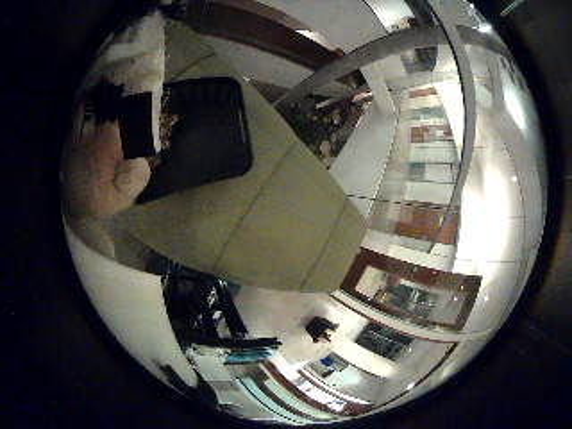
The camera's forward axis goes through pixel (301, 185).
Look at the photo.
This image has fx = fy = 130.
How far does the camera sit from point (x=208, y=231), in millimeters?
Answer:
I'd estimate 420 mm.
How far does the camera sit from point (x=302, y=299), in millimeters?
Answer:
I'd estimate 1443 mm.
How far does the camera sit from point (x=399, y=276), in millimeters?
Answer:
I'd estimate 1340 mm.
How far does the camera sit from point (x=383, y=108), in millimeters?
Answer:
I'd estimate 3865 mm.
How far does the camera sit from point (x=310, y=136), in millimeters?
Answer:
I'd estimate 6192 mm.
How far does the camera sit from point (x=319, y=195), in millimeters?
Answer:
I'd estimate 771 mm.
